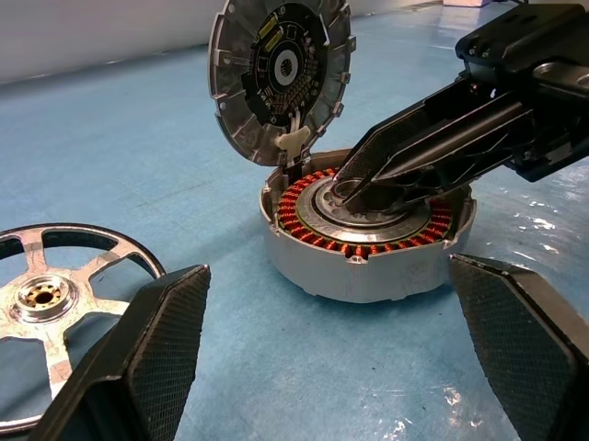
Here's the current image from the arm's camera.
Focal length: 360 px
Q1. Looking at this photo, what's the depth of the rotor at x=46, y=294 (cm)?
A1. 12.8

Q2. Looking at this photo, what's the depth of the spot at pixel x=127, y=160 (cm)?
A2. 30.1

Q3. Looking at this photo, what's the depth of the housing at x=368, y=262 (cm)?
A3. 14.6

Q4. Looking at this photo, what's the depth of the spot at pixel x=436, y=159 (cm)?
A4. 13.3

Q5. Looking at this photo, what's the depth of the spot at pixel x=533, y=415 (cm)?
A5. 6.9

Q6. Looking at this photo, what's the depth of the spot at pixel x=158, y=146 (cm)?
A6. 32.3

